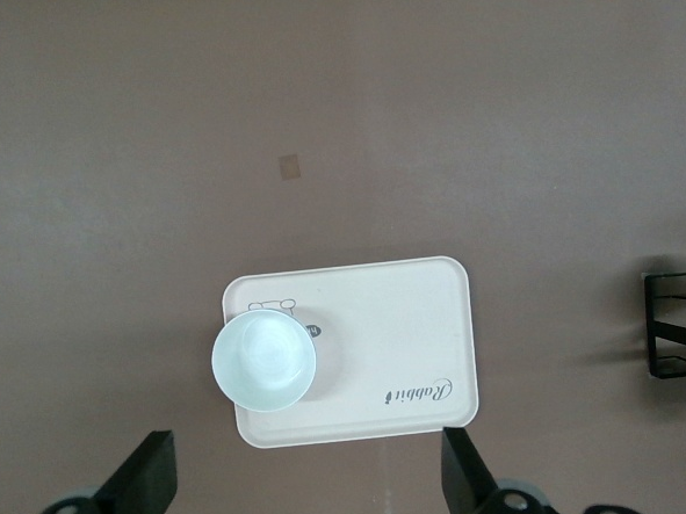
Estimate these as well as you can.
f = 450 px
the tray at <417, 332> observed depth = 56.6 centimetres
direct distance the rack at <665, 327>–the tray at <417, 332> = 29.6 centimetres
spatial distance the point at <385, 146> to the point at <396, 482> = 42.8 centimetres
